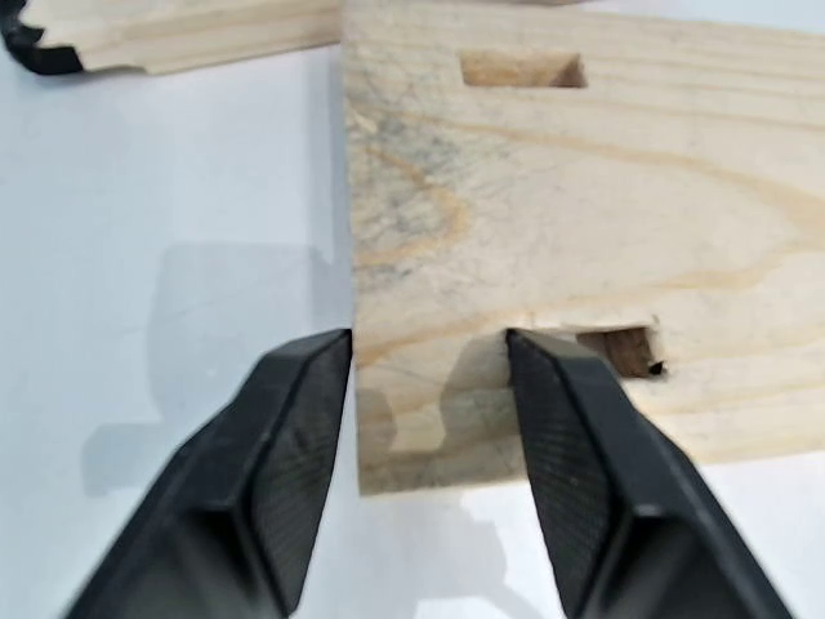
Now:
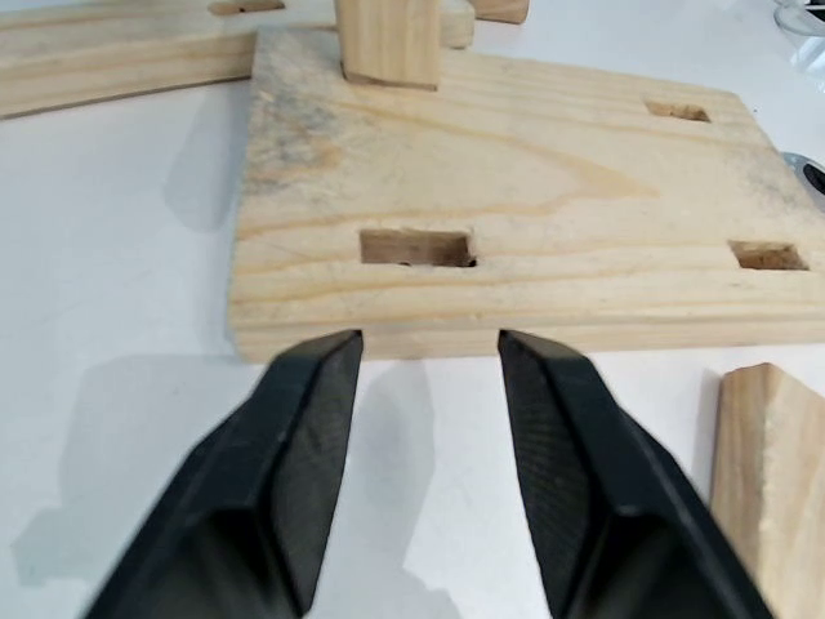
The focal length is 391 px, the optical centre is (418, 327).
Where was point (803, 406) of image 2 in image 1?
out of view
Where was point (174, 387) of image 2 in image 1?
hidden
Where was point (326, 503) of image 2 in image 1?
on the gripper
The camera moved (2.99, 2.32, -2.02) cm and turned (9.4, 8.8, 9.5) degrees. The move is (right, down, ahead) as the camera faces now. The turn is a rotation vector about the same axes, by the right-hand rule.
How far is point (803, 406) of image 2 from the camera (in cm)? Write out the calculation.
Same point in image 1: out of view, so can't triangulate
Estimated depth ~ 12.5 cm
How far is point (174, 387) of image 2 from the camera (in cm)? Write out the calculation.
Same point in image 1: hidden, so can't triangulate
Estimated depth ~ 11.4 cm
